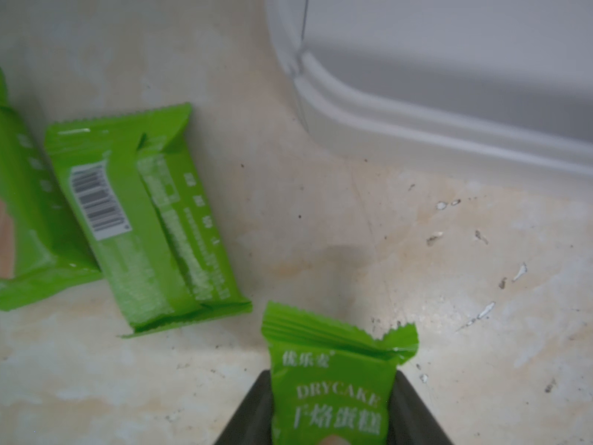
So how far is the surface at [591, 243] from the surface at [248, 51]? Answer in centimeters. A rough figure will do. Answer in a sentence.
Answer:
The surface at [591, 243] and the surface at [248, 51] sit about 16cm from each other.
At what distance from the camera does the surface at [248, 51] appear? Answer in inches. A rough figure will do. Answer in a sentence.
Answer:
The surface at [248, 51] sits 4in from the camera.
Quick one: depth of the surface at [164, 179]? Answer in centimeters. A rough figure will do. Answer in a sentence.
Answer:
The surface at [164, 179] appears at a camera distance of 9cm.
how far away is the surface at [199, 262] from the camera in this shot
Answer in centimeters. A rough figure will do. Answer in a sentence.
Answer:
The distance between the lens and the surface at [199, 262] is 10cm.
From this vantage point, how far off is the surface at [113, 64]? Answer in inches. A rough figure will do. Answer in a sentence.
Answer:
From the lens, the surface at [113, 64] is about 4in away.
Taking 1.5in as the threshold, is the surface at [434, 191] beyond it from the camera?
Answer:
yes
